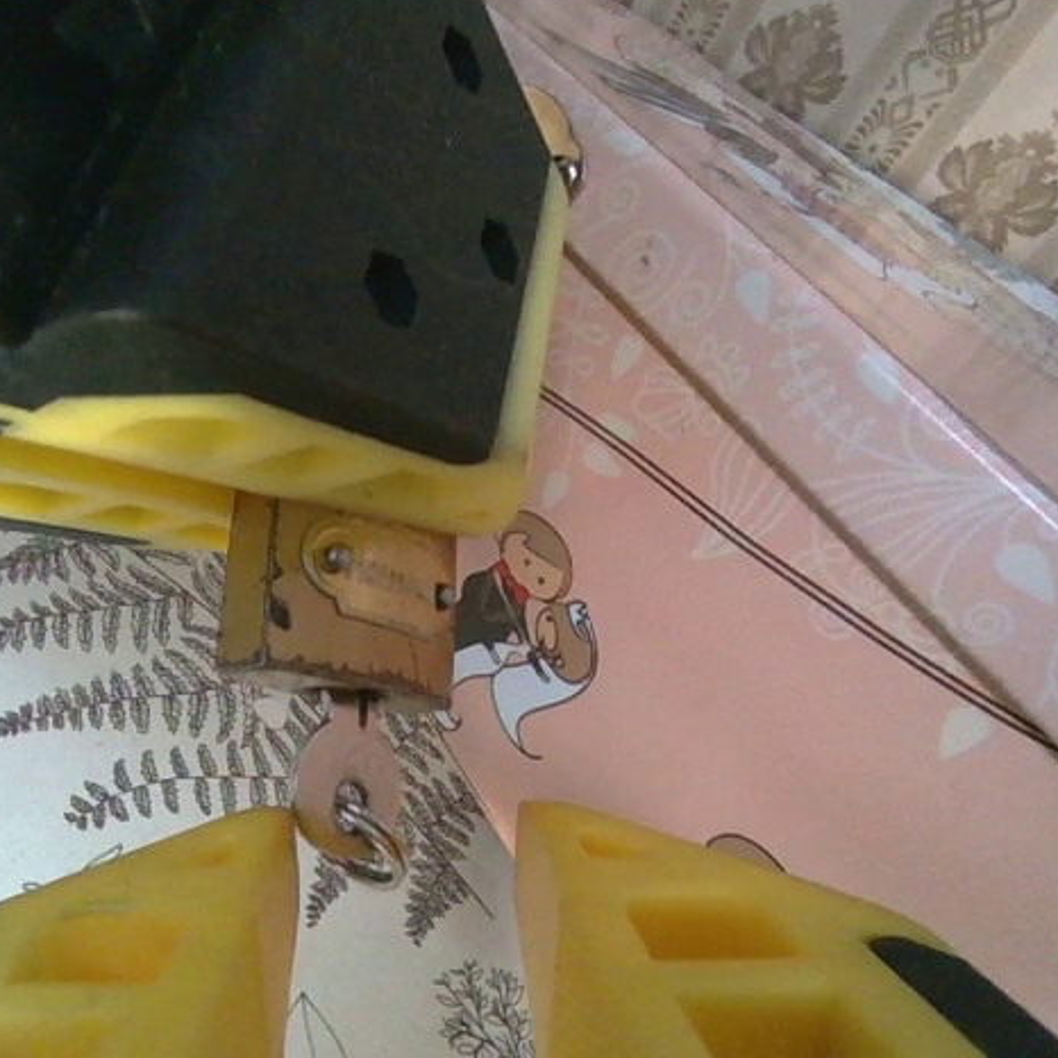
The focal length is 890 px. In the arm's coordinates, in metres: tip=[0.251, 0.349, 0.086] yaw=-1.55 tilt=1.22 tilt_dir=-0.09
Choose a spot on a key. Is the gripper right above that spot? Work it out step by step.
Key: at (339, 788)
Going straight down, the gripper lands at: (397, 865)
Gap right in the picture ≈ -0.008 m
Gap up in the picture ≈ 0.006 m
Picture right, in the arm's axes = (cos(yaw), sin(yaw)) = (cos(-1.55), sin(-1.55)) = (0.021, -1.000)
Picture up, in the arm's axes = (-sin(yaw), cos(yaw)) = (1.000, 0.021)
Move = gap right * picture right + gap up * picture up = -0.008 * (0.021, -1.000) + 0.006 * (1.000, 0.021) = (0.006, 0.008) m
New position = tip + move = (0.251, 0.349) + (0.006, 0.008) = (0.257, 0.357) m
Distance to move = sqrt(0.006^2 + 0.008^2) = 0.010 m
Lined up (within 0.02 m)? 0.010 < 0.02, so yes
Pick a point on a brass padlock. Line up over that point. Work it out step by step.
Brass padlock: at (346, 616)
Going straight down, the gripper lands at: (397, 865)
Gap right in the picture ≈ -0.012 m
Gap up in the picture ≈ 0.014 m
Picture right, in the arm's axes = (cos(yaw), sin(yaw)) = (cos(-1.55), sin(-1.55)) = (0.021, -1.000)
Picture up, in the arm's axes = (-sin(yaw), cos(yaw)) = (1.000, 0.021)
Move = gap right * picture right + gap up * picture up = -0.012 * (0.021, -1.000) + 0.014 * (1.000, 0.021) = (0.014, 0.012) m
New position = tip + move = (0.251, 0.349) + (0.014, 0.012) = (0.265, 0.361) m
Distance to move = sqrt(0.014^2 + 0.012^2) = 0.018 m
Lined up before the move (within 0.02 m)? 0.018 < 0.02, so yes
